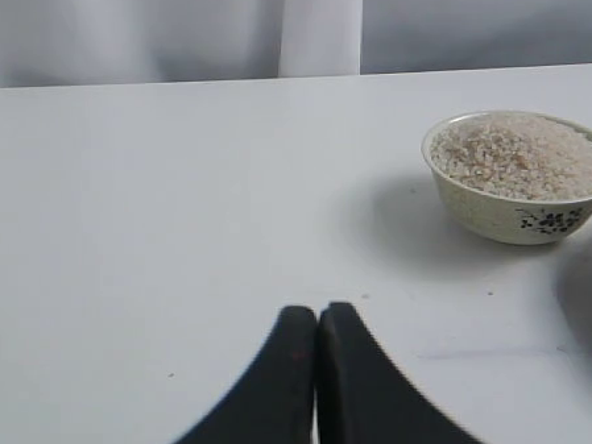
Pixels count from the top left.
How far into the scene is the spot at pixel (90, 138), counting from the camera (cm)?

The spot at pixel (90, 138) sits about 56.9 centimeters away.

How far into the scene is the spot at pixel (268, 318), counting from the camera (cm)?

The spot at pixel (268, 318) sits about 38.2 centimeters away.

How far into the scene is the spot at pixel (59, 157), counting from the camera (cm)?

The spot at pixel (59, 157) sits about 54.2 centimeters away.

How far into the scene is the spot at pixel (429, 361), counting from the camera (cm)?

The spot at pixel (429, 361) sits about 34.7 centimeters away.

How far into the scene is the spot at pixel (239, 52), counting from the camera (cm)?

The spot at pixel (239, 52) sits about 67.8 centimeters away.

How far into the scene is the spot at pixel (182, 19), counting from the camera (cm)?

The spot at pixel (182, 19) sits about 65.5 centimeters away.

